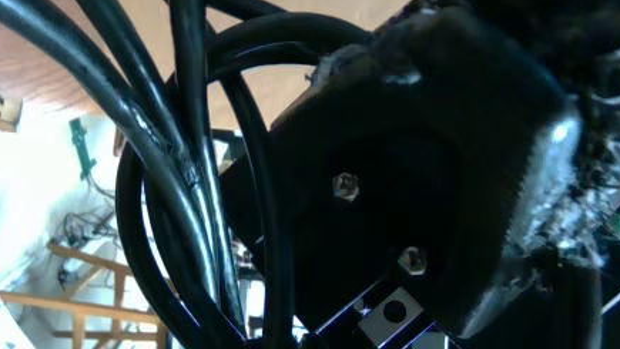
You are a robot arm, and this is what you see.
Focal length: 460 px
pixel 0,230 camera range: 1.75 metres.
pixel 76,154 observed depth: 2.29 metres.
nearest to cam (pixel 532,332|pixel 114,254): Pixel 532,332.
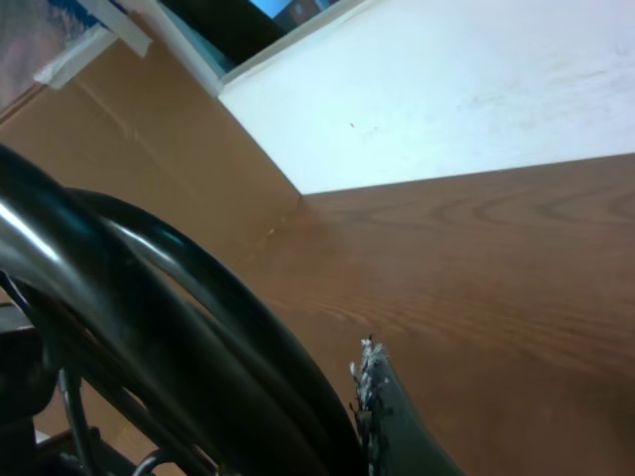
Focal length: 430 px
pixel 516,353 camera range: 0.51 metres.
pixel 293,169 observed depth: 1.17 metres.
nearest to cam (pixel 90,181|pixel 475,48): Pixel 475,48.
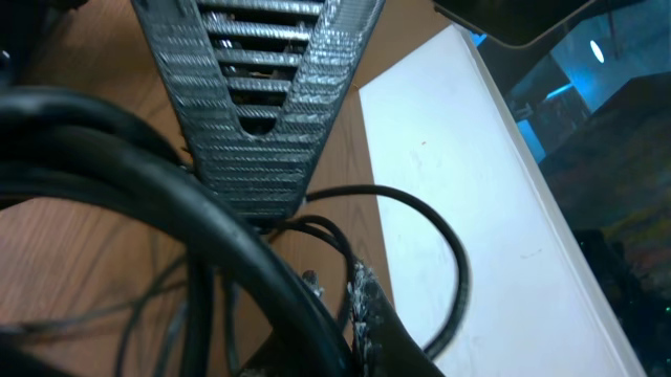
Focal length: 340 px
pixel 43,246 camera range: 0.34 metres.
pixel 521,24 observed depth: 0.11 metres.
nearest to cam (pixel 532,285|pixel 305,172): Pixel 305,172.
